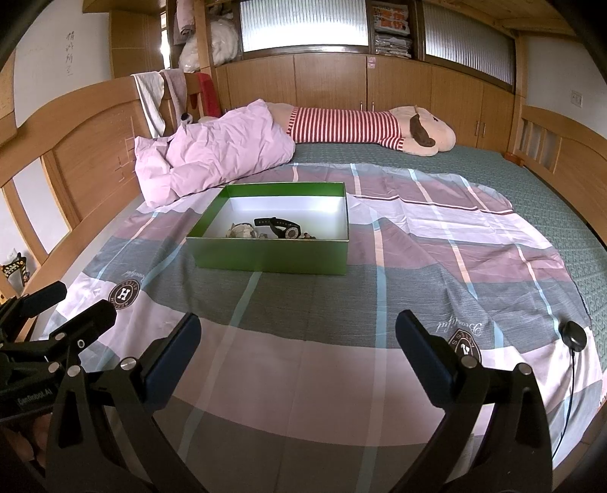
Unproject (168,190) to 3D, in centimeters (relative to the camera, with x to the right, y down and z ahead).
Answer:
(-38.3, -16.6, 58.9)

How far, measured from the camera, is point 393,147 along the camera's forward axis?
0.891 m

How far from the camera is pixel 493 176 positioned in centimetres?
70.1

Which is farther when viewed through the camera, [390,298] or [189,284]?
[189,284]

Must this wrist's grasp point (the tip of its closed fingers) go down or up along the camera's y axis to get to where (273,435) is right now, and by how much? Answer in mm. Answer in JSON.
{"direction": "down", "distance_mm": 171}

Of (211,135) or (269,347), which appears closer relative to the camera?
(269,347)

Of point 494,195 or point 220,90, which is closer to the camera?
point 494,195

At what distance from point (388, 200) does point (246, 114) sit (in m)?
0.588

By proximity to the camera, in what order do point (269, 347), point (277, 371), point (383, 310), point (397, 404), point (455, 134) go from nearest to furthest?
point (397, 404) → point (277, 371) → point (269, 347) → point (383, 310) → point (455, 134)

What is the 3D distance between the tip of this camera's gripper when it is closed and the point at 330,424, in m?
0.178

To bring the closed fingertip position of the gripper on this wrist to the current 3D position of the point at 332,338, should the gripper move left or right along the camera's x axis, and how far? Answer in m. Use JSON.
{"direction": "right", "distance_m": 0.041}

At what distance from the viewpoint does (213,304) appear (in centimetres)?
34.3

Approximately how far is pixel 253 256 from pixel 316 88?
42.90 inches

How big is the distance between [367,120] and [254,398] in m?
1.083

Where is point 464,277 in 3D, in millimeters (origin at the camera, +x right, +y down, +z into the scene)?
(295, 55, 341)

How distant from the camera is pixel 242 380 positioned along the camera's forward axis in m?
0.249

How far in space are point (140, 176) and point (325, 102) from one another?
0.973 m

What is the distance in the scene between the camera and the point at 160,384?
6.2 centimetres

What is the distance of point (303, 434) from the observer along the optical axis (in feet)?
0.640

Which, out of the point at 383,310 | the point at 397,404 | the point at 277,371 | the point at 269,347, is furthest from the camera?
the point at 383,310

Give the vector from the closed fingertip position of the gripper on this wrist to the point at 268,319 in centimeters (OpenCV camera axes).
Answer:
(-4.6, 6.6, 19.1)

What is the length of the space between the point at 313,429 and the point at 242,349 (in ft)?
0.459

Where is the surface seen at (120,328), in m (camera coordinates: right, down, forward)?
(-0.308, 0.139, 0.294)

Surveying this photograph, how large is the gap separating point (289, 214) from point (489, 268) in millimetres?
449

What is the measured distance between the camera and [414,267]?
14.48 inches

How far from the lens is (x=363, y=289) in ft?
1.152

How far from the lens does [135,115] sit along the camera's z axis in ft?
1.840
